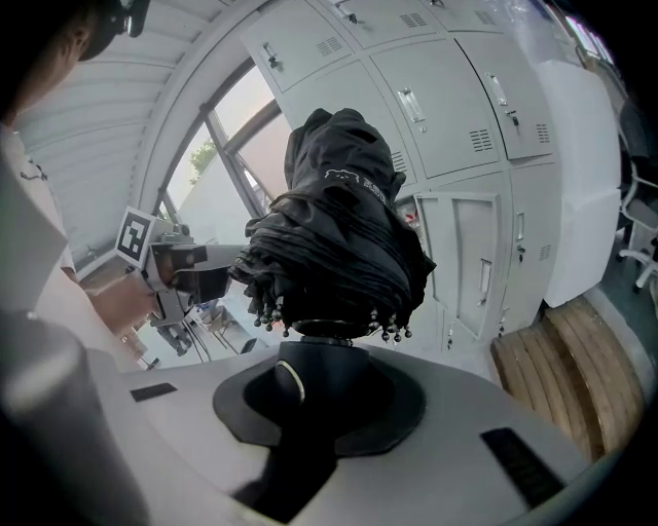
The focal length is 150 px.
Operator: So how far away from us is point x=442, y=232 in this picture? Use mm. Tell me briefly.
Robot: The distance from the camera to point x=442, y=232 is 382 millimetres.
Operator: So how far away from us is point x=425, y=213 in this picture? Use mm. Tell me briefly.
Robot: The distance from the camera to point x=425, y=213 is 430 millimetres.
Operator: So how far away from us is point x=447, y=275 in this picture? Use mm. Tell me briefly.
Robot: The distance from the camera to point x=447, y=275 is 432 millimetres.
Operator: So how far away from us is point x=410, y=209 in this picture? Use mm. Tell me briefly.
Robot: The distance from the camera to point x=410, y=209 is 513 millimetres.
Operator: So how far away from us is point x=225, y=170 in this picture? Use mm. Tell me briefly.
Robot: The distance from the camera to point x=225, y=170 is 1310 millimetres.
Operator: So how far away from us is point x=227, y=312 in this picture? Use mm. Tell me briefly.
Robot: The distance from the camera to point x=227, y=312 is 1570 millimetres.
